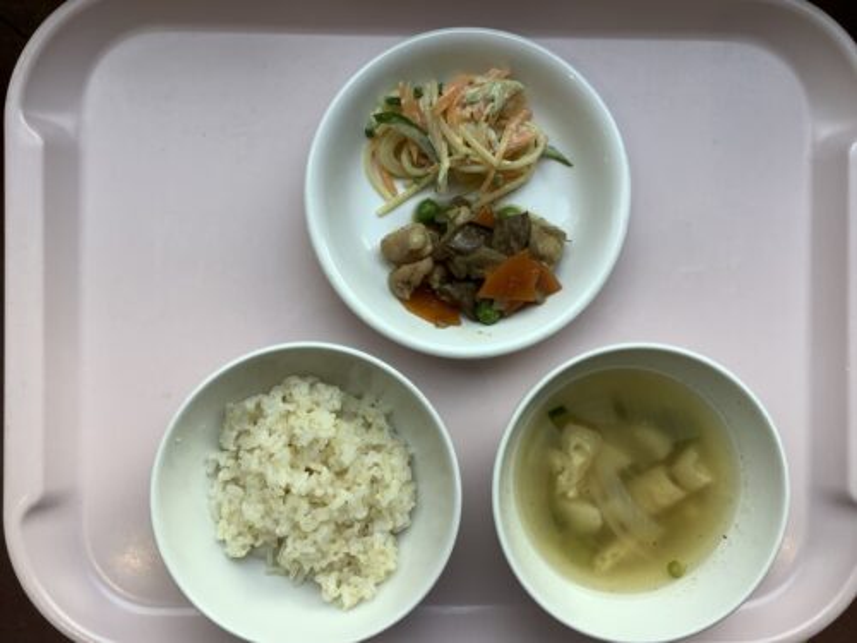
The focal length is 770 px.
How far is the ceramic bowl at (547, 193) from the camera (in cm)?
34.5
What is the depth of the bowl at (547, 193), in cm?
34.5
